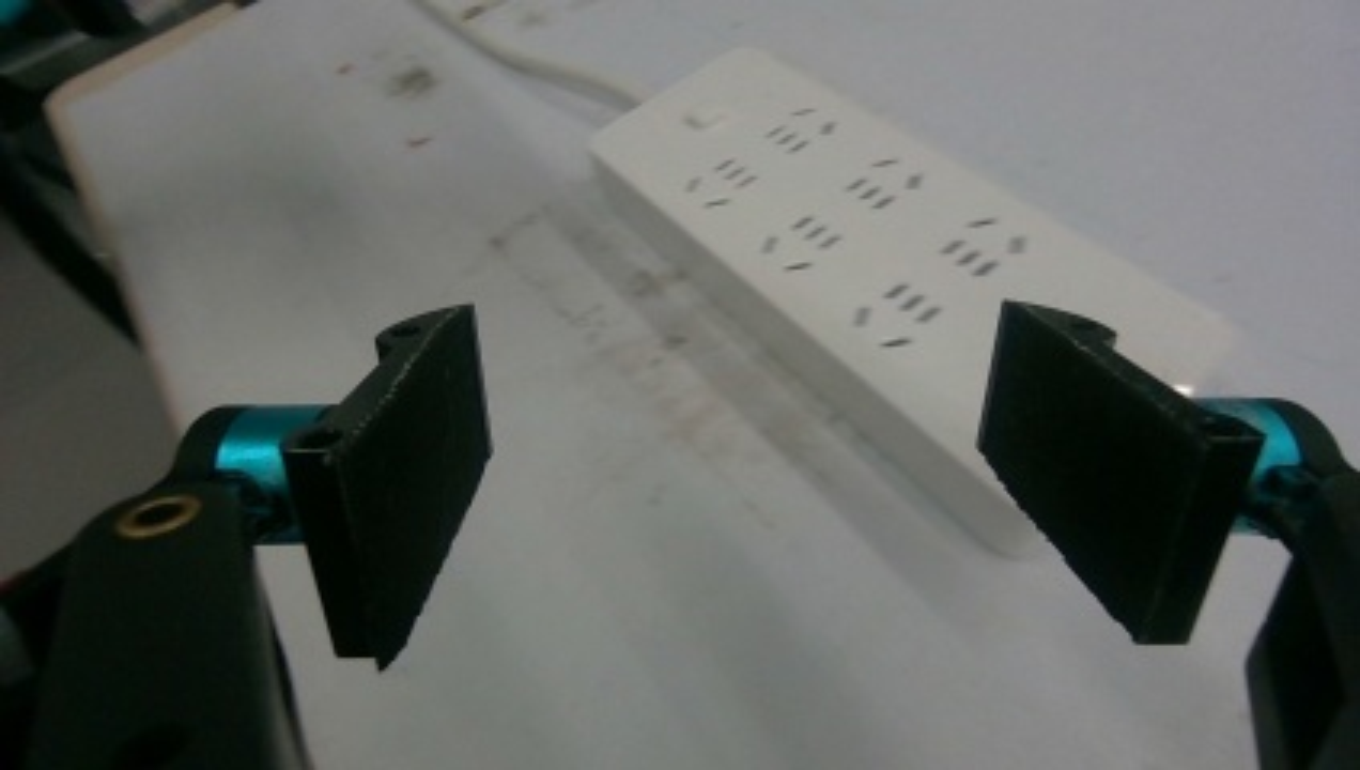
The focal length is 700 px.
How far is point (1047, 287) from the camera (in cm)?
20.6
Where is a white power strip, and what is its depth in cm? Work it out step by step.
Location: (851, 245)
Edges: (798, 371), (973, 175)
Span in the image = √((973 − 798)² + (371 − 175)²) = 263 px
Real span ≈ 8.9 cm
Distance = focal length × real span / span in the image = 700 × 8.9 / 263 = 23.7 cm
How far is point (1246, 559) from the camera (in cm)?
18.5
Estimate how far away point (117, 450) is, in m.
1.222
